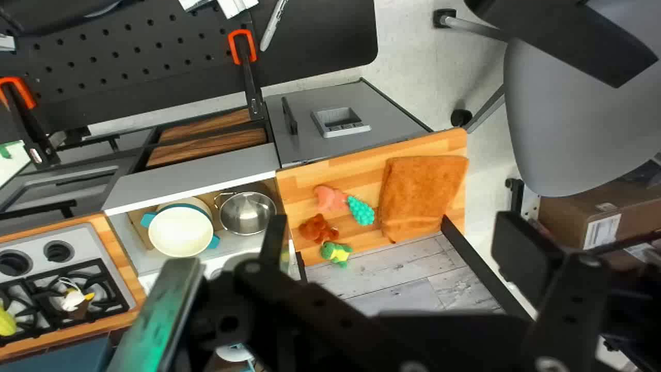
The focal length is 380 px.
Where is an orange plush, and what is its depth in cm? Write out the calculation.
Pixel: (315, 229)
Opposite edges: (307, 220), (327, 240)
Size in pixels = √((327 − 307)² + (240 − 220)²) = 28 px
Real size ≈ 5.8 cm
Depth = focal length × real size ÷ size in pixels = 380 × 5.8 ÷ 28 = 78.7 cm
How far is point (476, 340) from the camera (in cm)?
8.7
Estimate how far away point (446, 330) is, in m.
0.090
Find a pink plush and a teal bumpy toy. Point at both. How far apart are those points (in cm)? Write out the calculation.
Pink plush: at (331, 198), depth ≈ 74.3 cm
Teal bumpy toy: at (361, 211), depth ≈ 76.2 cm
Gap across the image ≈ 6.6 cm
Depth gap = 76.2 − 74.3 = 1.9 cm
Distance = √(gap across the image² + depth gap²) = √(6.6² + 1.9²) = 6.9 cm
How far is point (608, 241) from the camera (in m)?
1.516
